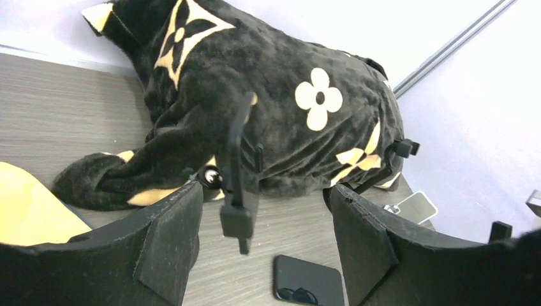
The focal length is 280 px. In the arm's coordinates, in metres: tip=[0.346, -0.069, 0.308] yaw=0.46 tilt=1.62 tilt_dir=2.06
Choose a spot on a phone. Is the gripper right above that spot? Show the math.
Phone: at (307, 284)
Going straight down, the gripper lands: below the picture
Offset right in the picture ~ 0.243 m
Offset up in the picture ~ 0.071 m
Picture right, in the arm's axes = (cos(yaw), sin(yaw)) = (cos(0.46), sin(0.46)) = (0.896, 0.444)
Picture up, in the arm's axes = (-sin(yaw), cos(yaw)) = (-0.444, 0.896)
Move = offset right * picture right + offset up * picture up = 0.243 * (0.896, 0.444) + 0.071 * (-0.444, 0.896) = (0.186, 0.172) m
Goal = tip + move = (0.346, -0.069) + (0.186, 0.172) = (0.532, 0.103) m
Length of the move = sqrt(0.186**2 + 0.172**2) = 0.253 m
Lined up (within 0.02 m)? 0.253 >= 0.02, so no
